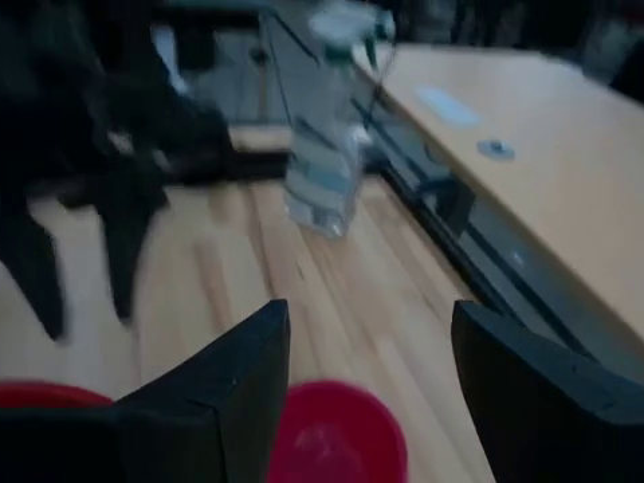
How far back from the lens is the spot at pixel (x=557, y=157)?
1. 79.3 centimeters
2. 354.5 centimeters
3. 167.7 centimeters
1

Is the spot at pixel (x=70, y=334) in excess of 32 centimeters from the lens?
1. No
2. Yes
2

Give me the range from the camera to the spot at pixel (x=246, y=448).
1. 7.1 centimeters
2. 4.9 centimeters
1

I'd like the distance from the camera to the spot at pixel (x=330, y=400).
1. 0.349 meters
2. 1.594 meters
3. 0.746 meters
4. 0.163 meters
1

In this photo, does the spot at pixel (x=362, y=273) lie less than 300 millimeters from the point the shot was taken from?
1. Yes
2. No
2

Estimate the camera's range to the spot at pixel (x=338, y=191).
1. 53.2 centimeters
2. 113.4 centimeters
1

